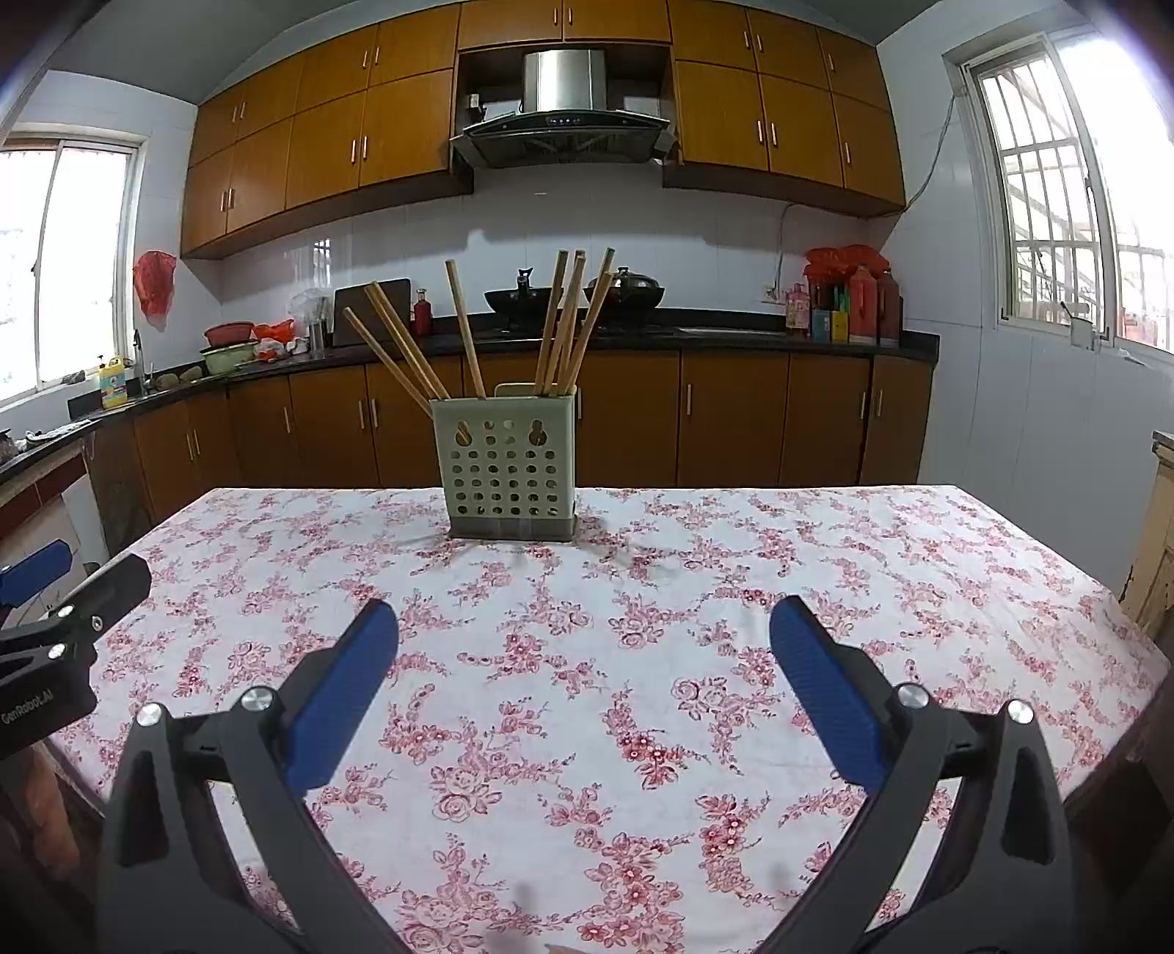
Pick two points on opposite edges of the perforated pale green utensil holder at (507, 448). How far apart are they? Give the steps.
True size ≈ 12.9 cm
Edges: (439, 462), (574, 462)
Apparent size = 574 - 439 = 135 px
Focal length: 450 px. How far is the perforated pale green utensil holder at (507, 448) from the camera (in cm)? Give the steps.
Depth = focal length × true size / apparent size = 450 × 12.9 / 135 = 43.0 cm
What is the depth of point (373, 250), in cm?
183.3
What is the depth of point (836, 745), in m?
0.070
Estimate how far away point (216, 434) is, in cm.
141.9
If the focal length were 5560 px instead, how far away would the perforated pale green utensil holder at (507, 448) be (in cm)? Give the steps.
Depth = focal length × true size / apparent size = 5560 × 12.9 / 135 = 531.3 cm
